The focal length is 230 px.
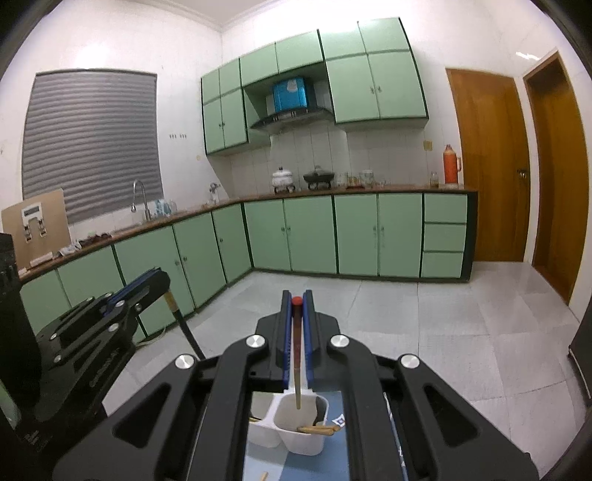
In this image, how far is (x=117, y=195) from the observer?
1471 millimetres

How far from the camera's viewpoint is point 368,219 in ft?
5.69

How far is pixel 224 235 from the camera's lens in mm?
2011

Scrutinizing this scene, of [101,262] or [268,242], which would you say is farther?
[268,242]

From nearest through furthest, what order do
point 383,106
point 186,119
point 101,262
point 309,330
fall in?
point 309,330, point 101,262, point 383,106, point 186,119

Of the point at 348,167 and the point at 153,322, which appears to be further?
the point at 348,167

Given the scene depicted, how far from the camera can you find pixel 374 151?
2015 mm

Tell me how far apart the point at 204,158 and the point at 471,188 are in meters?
2.71

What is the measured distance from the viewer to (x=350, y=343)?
0.254 feet

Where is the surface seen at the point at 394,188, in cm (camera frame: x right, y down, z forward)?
(76.3, -42.0, 162.0)

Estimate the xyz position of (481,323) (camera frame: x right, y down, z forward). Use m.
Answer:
(1.192, 0.527, 1.023)

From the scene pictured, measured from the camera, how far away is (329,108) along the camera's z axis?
2.06 m

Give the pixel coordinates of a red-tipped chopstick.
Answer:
(297, 370)

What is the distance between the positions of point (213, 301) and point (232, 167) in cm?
175.8

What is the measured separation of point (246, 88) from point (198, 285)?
78.13 inches

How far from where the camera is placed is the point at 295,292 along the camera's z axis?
6.172ft

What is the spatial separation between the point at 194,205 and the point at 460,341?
2633mm

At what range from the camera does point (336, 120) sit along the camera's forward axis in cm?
167.1

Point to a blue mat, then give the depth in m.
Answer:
(335, 407), 0.351 m
